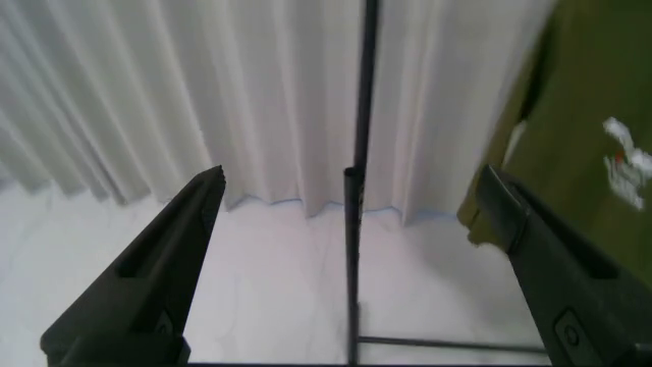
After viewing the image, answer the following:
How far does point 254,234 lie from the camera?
1.411 m

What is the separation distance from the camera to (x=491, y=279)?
120.4 centimetres

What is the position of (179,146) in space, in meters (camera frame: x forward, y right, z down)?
(1.328, -0.582, -0.159)

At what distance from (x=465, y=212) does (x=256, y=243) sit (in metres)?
0.886

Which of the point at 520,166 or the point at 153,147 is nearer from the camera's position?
the point at 520,166

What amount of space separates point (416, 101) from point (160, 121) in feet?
3.073

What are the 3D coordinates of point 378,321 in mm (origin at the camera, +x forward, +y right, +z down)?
(1106, 183, 457)

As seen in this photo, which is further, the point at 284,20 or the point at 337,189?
the point at 337,189

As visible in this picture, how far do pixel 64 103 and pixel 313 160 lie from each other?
973 millimetres

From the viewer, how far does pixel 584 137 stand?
1.639 ft

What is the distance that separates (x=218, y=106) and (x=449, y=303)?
1.099 meters

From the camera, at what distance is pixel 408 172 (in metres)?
1.245

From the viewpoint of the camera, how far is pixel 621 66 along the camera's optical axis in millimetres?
433

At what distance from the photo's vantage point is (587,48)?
0.453 metres

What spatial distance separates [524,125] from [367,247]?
0.866m

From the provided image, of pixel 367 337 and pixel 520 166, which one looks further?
pixel 367 337

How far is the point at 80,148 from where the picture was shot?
136.1 cm

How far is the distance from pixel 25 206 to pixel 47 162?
0.983ft

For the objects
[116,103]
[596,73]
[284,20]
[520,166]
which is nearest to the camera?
[596,73]

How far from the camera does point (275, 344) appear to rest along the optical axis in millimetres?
1066

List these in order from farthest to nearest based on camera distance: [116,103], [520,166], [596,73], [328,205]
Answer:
[328,205] → [116,103] → [520,166] → [596,73]

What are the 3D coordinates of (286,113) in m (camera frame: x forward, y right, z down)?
(1.212, -0.137, -0.264)

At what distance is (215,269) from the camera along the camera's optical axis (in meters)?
1.290
